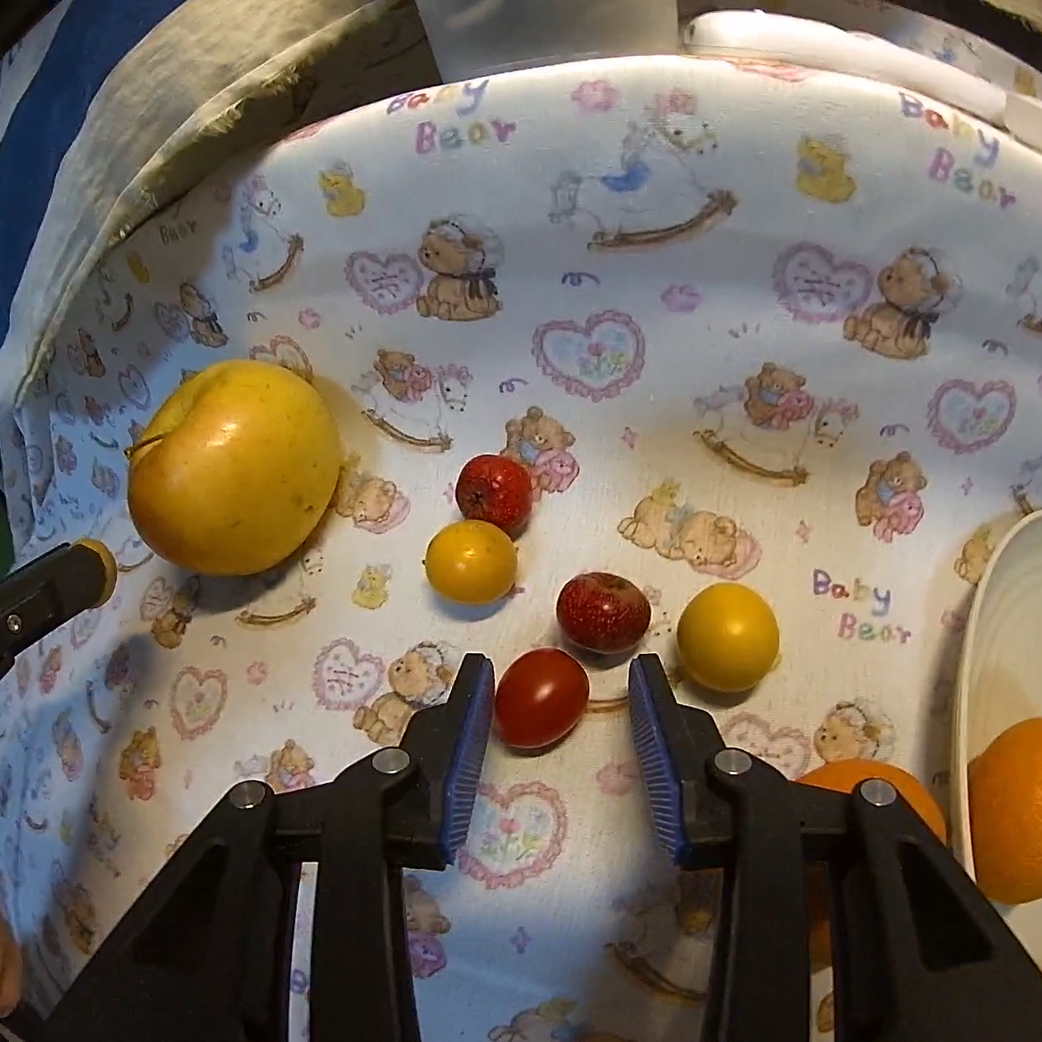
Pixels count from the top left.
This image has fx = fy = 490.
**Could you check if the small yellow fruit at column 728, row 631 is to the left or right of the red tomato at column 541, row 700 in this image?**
right

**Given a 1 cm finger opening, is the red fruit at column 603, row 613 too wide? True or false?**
True.

